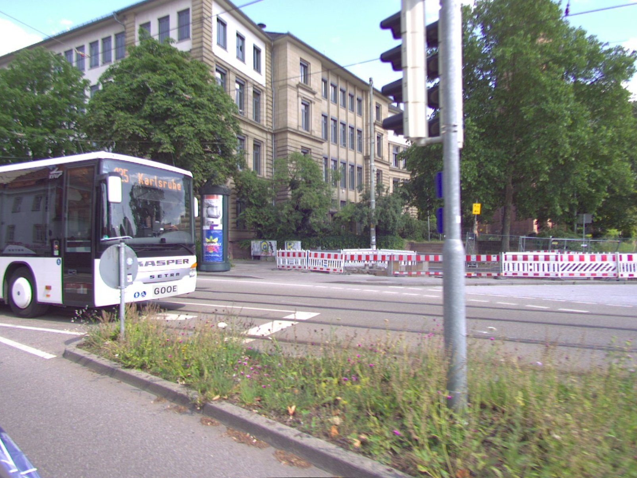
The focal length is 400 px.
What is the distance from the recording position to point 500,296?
1081 centimetres

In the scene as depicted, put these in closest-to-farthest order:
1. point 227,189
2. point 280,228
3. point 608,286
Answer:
1. point 608,286
2. point 227,189
3. point 280,228

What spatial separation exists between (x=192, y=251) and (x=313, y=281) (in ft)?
26.1

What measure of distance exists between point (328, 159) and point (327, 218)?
14.7 m

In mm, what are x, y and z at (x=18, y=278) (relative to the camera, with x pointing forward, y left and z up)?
(7876, 6018, -767)

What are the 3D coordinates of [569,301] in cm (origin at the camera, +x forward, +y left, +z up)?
(961, -598, -146)

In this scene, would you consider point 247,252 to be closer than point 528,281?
No

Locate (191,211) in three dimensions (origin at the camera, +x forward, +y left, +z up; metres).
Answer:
(9.16, 2.95, 0.63)

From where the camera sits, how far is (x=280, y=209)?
3024 centimetres

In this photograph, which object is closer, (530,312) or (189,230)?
(530,312)

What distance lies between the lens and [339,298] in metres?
10.1

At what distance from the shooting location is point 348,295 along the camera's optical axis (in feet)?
35.0

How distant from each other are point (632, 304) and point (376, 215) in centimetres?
1641

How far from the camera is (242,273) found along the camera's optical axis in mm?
19635

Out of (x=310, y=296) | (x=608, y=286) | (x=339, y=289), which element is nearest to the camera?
(x=310, y=296)

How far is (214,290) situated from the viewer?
1199 centimetres

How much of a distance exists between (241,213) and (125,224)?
2464 centimetres

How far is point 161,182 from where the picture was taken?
8376 millimetres

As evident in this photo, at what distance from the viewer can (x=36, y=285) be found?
24.9 ft

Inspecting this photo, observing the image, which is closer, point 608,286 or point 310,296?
point 310,296

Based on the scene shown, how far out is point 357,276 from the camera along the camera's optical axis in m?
18.4

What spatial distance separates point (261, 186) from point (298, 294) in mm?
19582

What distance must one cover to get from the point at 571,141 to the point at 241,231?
950 inches
